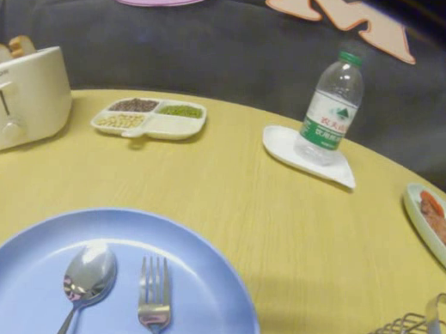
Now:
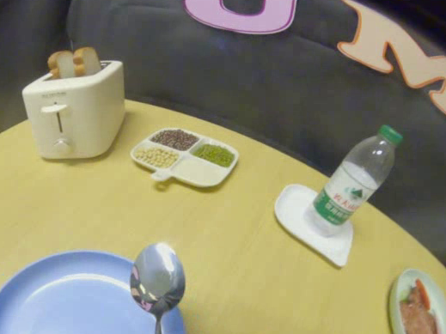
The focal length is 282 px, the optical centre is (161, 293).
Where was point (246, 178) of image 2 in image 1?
[221, 126]
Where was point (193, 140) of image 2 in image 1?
[154, 103]
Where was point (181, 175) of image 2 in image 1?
[155, 130]
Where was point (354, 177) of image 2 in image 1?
[335, 99]
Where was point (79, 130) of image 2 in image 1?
[28, 106]
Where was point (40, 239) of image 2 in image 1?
[11, 224]
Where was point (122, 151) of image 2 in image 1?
[79, 128]
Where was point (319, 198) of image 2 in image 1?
[305, 128]
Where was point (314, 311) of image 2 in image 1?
[351, 235]
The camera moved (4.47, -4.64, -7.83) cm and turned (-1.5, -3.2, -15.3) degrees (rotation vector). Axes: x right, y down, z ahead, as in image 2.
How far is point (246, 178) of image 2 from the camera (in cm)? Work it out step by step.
Same point in image 1: (221, 126)
Lens distortion: too large to triangulate
Depth ≈ 41.7 cm
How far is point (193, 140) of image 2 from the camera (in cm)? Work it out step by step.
Same point in image 1: (154, 103)
Lens distortion: too large to triangulate
Depth ≈ 43.1 cm
